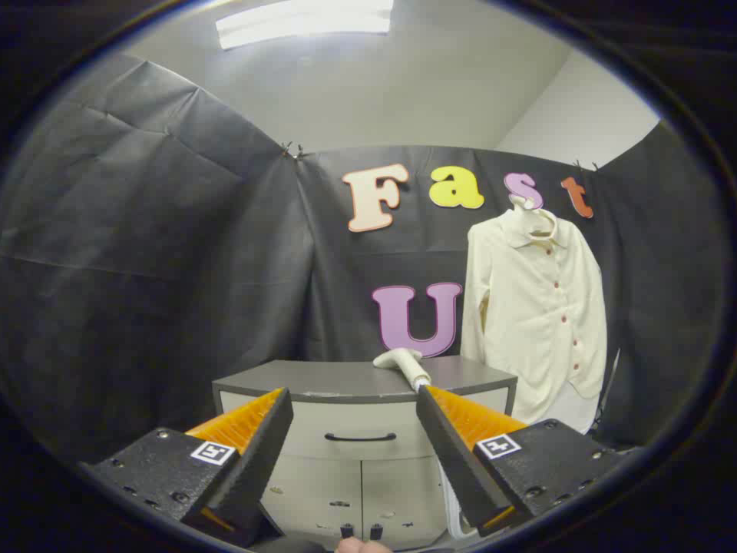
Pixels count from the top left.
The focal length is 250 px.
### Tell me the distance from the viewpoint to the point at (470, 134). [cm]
It's roughly 219.0 centimeters from the lens.

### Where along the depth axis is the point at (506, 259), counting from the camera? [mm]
I'd estimate 557 millimeters.

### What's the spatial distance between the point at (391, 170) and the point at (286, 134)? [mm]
Around 1779 millimeters.

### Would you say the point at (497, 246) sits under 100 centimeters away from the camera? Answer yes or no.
yes

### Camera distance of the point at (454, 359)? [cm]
I'd say 56.4 centimeters.

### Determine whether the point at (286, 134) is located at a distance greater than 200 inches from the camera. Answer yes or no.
no

